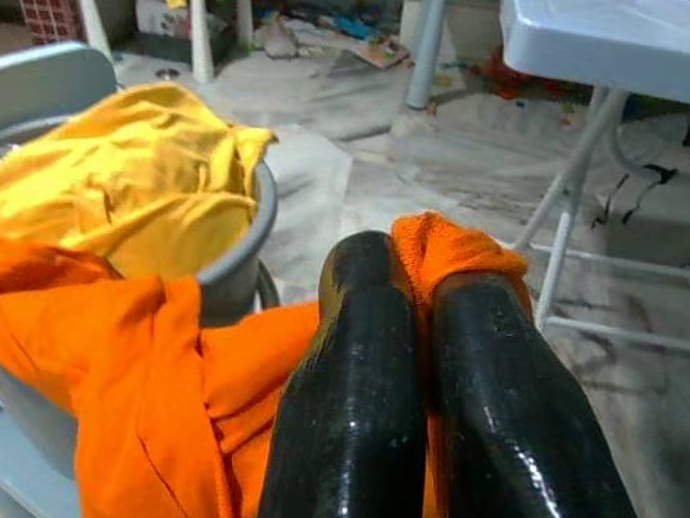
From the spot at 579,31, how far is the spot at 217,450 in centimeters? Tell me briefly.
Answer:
Close to 43.3 cm.
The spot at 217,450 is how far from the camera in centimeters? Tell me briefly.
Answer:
It's roughly 24.9 cm from the lens.
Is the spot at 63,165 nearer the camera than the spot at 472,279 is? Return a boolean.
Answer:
false
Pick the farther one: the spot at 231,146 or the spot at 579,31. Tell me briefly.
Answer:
The more distant is the spot at 231,146.
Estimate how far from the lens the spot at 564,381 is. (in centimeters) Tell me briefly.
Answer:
It's about 6.1 cm away.
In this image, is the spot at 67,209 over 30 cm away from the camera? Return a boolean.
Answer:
true
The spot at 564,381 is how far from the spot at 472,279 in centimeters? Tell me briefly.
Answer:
About 1.9 cm.
